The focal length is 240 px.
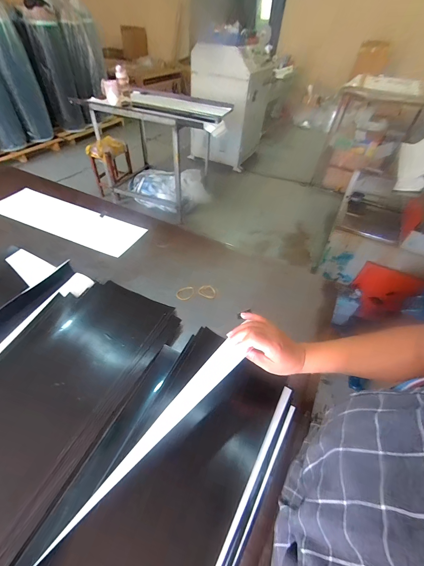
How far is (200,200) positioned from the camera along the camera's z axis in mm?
2108

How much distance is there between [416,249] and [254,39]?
186.7cm

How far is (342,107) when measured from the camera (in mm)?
2120

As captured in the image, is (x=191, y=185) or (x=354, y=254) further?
(x=191, y=185)

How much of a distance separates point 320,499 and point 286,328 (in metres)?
0.51

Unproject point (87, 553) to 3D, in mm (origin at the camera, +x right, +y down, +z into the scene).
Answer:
(-335, 726, 617)

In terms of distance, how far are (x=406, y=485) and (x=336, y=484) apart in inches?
2.25

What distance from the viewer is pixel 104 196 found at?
2399 mm

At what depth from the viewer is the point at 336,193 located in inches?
90.86

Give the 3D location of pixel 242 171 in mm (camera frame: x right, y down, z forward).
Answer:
(297, -1077, 2419)

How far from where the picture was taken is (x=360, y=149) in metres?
2.15

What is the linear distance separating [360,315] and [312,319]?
3.004 feet

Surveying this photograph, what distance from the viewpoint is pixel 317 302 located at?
2.279 feet

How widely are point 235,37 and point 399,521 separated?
7.711ft

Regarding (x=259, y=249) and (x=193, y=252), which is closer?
(x=193, y=252)

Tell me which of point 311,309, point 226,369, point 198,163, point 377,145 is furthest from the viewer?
point 198,163

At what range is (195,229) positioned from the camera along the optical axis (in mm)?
2262

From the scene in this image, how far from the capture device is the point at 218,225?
2.22m

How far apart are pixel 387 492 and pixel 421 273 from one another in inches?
55.06

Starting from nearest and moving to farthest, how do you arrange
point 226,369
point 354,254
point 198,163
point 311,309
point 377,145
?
point 226,369 < point 311,309 < point 354,254 < point 377,145 < point 198,163

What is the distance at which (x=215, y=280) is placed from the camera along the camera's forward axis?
0.74 metres

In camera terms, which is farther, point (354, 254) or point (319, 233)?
point (319, 233)

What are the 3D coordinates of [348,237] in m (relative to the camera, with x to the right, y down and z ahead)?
(0.704, -0.232, 1.275)
